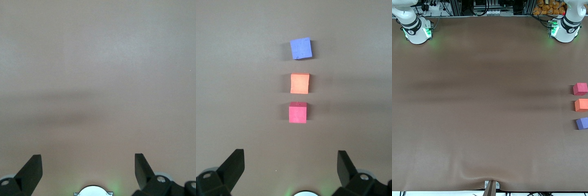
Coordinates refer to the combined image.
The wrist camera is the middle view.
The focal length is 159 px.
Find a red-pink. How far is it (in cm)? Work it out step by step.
Position in the image: (298, 112)
Endpoints: (297, 123), (298, 102)
Apparent size = √((298 - 297)² + (123 - 102)²) = 21 px
Physical size ≈ 7.4 cm
Depth = focal length · physical size / apparent size = 159 · 7.4 / 21 = 56.0 cm
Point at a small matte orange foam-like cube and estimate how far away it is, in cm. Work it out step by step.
Position in the image: (299, 83)
Endpoints: (299, 93), (300, 73)
Apparent size = √((300 - 299)² + (93 - 73)²) = 20 px
Physical size ≈ 6.7 cm
Depth = focal length · physical size / apparent size = 159 · 6.7 / 20 = 53.3 cm
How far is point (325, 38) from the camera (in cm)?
53.8
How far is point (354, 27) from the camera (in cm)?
52.6
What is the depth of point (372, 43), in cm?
53.6
